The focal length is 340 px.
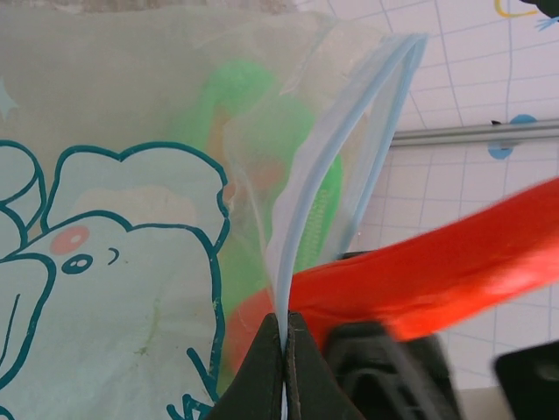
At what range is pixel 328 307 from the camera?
0.107 metres

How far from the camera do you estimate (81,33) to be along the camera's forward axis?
29.5cm

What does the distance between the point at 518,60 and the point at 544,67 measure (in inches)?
1.87

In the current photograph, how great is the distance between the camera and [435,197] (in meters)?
0.813

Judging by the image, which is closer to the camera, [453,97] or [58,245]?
[58,245]

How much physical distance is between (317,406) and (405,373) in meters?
0.062

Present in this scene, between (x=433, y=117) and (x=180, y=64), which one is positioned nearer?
(x=180, y=64)

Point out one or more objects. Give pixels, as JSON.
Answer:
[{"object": "clear elephant-printed zip-top bag", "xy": [130, 131]}]

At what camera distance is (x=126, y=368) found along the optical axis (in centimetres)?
25.2

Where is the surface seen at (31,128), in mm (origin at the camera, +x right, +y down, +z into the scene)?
(-201, -66, 275)

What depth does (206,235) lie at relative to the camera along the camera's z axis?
0.994 feet

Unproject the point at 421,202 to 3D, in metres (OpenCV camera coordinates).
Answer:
(0.343, -0.017, 0.826)

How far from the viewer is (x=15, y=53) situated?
258 millimetres

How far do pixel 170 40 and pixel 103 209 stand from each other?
195 millimetres

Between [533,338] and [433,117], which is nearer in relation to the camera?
[533,338]

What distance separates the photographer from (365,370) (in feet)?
0.352

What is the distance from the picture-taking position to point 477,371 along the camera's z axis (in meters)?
0.658

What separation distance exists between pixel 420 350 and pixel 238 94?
0.304 metres
